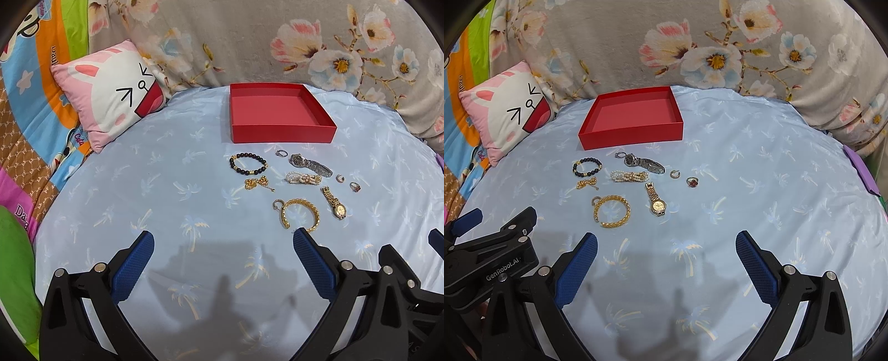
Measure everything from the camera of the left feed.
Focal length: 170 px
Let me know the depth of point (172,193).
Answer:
28.3 cm.
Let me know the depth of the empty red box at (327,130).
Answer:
32.0 cm.
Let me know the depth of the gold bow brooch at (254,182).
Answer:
28.6 cm.
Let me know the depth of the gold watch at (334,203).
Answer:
22.9 cm.
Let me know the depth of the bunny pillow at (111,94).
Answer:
38.6 cm.
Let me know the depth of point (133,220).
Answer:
24.9 cm.
